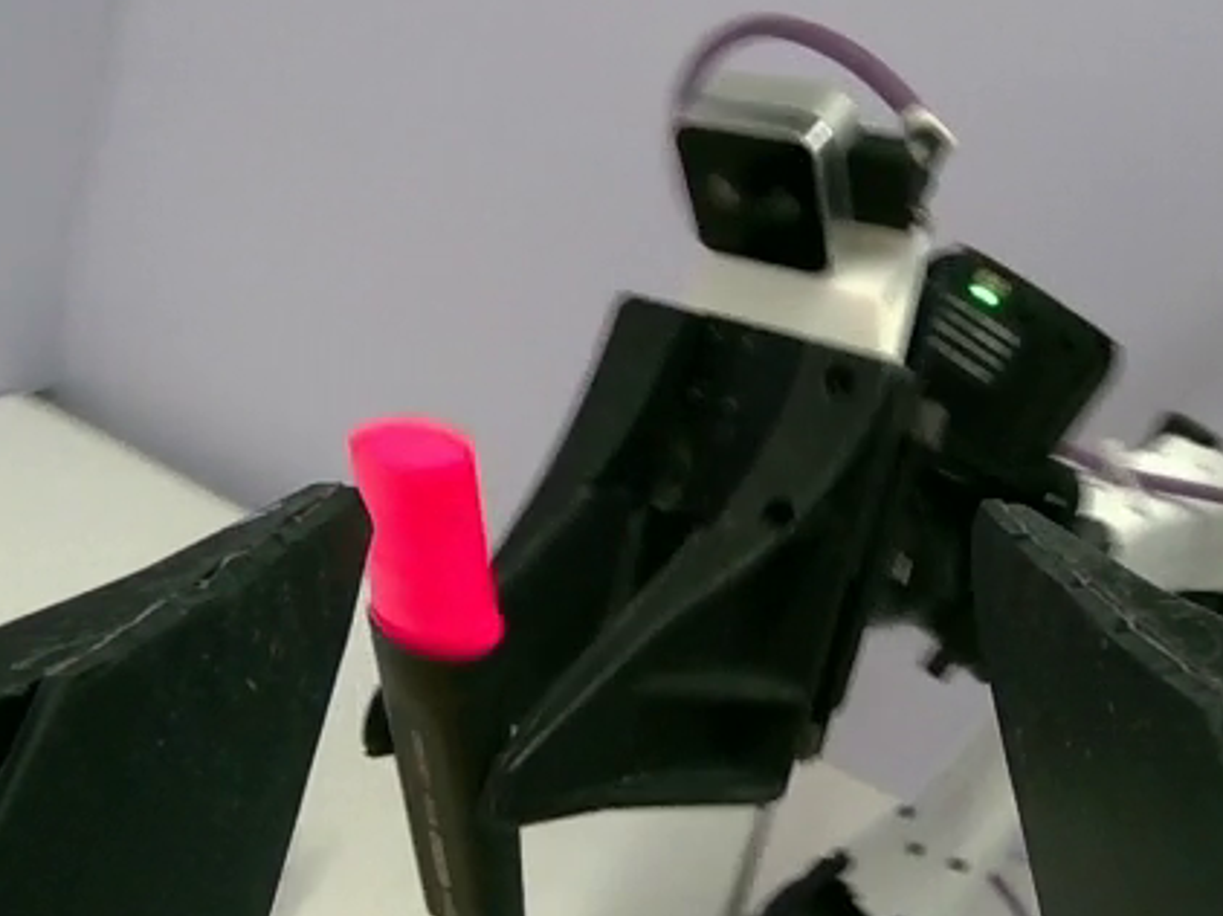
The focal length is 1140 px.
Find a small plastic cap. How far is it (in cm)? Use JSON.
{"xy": [412, 468], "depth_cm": 17.2}
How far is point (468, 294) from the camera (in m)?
0.86
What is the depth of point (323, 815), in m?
0.68
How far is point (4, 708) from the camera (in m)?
0.08
